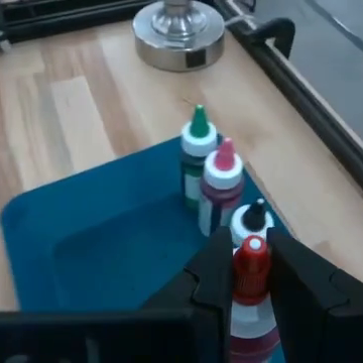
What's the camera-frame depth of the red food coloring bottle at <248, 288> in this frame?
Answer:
9.3 centimetres
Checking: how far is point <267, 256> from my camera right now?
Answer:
9.0 centimetres
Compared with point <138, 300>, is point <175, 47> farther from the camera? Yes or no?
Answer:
yes
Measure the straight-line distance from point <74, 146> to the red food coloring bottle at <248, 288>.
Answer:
32.2 centimetres
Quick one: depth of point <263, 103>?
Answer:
40.7 centimetres
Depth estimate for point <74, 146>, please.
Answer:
37.7 centimetres
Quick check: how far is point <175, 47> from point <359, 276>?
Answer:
34.1 centimetres
